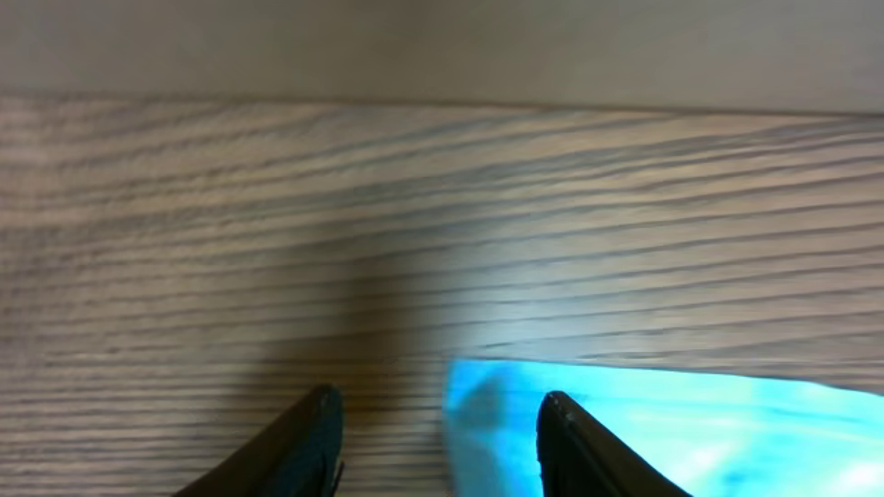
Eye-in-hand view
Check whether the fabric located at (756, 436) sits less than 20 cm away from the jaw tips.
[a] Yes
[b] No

[a] Yes

